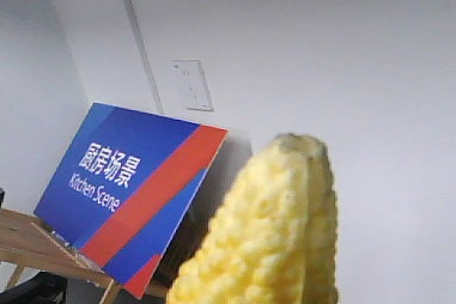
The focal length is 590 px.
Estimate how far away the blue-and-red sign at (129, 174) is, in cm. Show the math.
Physical size ≈ 29.2 cm
Endpoints: (86, 257), (160, 116)
Apparent size = √((160 − 86)² + (257 − 116)²) = 159 px
Depth = focal length × physical size / apparent size = 590 × 29.2 / 159 = 108.4 cm
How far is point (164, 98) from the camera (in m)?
1.12
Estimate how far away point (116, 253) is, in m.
1.00
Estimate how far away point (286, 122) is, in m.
0.86
